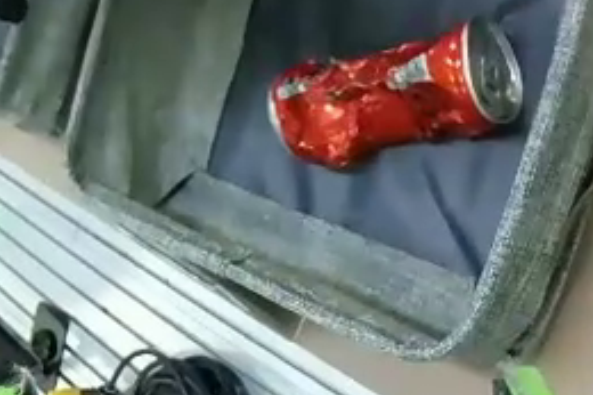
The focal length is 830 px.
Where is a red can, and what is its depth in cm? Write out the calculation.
Location: (338, 113)
Edge pixels: (385, 51), (408, 142)
Size in the image = sqrt((408 - 385)^2 + (142 - 51)^2) = 94 px
True size ≈ 4.7 cm
Distance = focal length * true size / size in the image = 830 * 4.7 / 94 = 41.5 cm
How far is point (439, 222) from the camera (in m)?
0.408
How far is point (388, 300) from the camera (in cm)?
41.4
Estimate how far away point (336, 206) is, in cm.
45.4
